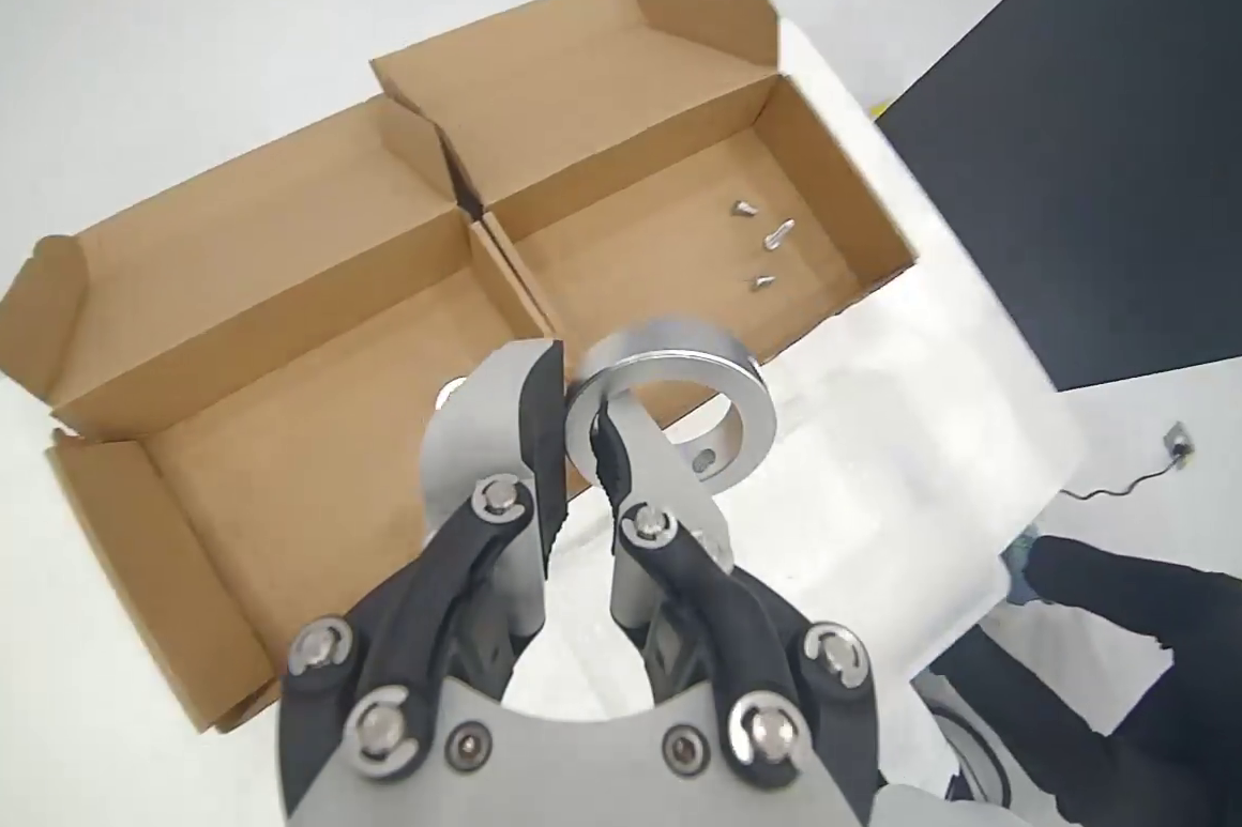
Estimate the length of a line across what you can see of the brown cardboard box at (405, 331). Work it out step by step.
Real size: about 64.9 cm
Endpoints: (78, 516), (807, 105)
Apparent size = sqrt((807 - 78)^2 + (516 - 105)^2) = 837 px
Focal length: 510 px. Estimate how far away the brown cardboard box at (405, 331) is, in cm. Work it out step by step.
Depth = focal length * real size / apparent size = 510 * 64.9 / 837 = 39.5 cm
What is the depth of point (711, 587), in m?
0.081
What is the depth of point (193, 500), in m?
0.373
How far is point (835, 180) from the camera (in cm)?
46.9
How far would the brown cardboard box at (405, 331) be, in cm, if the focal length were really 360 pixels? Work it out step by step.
Depth = focal length * real size / apparent size = 360 * 64.9 / 837 = 27.9 cm
